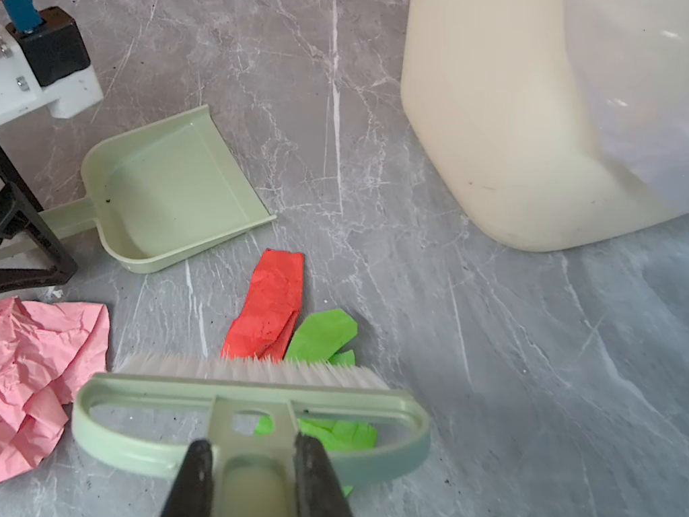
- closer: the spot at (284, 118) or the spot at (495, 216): the spot at (495, 216)
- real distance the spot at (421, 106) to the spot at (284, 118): 4.4 inches
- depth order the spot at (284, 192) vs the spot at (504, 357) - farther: the spot at (284, 192)
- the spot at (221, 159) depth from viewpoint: 13.7 inches
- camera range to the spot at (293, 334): 10.9 inches
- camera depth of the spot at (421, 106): 13.2 inches
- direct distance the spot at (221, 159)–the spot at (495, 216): 7.9 inches
